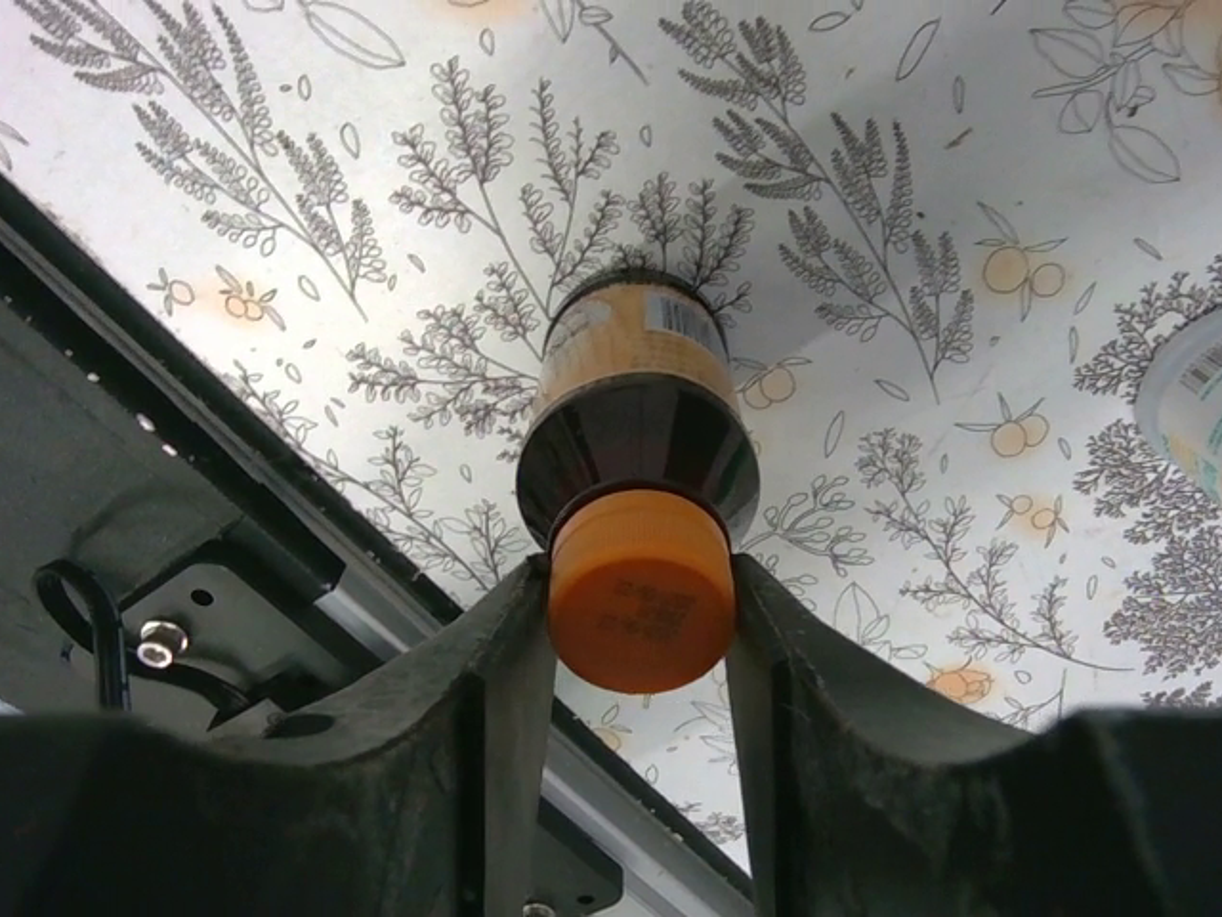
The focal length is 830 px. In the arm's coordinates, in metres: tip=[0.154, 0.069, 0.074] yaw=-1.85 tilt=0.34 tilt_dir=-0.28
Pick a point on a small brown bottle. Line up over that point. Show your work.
Small brown bottle: pixel (638, 467)
Going straight down, the gripper lands at: (639, 569)
Offset right in the picture ≈ 0.000 m
Offset up in the picture ≈ 0.024 m
Picture right, in the arm's axes = (cos(yaw), sin(yaw)) = (cos(-1.85), sin(-1.85)) = (-0.276, -0.961)
Picture up, in the arm's axes = (-sin(yaw), cos(yaw)) = (0.961, -0.276)
Move = offset right × picture right + offset up × picture up = 0.000 × (-0.276, -0.961) + 0.024 × (0.961, -0.276) = (0.023, -0.007) m
New position = tip + move = (0.154, 0.069) + (0.023, -0.007) = (0.177, 0.062) m
Length of the move = √(0.023² + (-0.007)²) = 0.024 m
Lined up before the move (within 0.02 m)? 0.024 ≥ 0.02, so no
